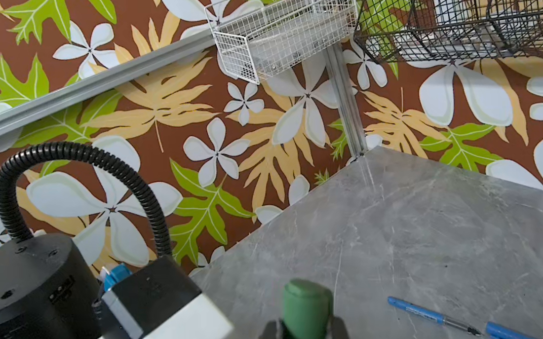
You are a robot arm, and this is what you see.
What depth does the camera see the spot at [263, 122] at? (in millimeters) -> The spot at [263, 122] sits about 799 mm away.
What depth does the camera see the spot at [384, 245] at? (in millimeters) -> The spot at [384, 245] sits about 584 mm away.
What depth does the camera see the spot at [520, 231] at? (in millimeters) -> The spot at [520, 231] sits about 493 mm away.
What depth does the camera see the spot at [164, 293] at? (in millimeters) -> The spot at [164, 293] sits about 141 mm away.
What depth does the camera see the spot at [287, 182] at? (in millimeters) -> The spot at [287, 182] sits about 870 mm away.
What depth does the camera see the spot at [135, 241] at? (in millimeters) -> The spot at [135, 241] sits about 725 mm away.
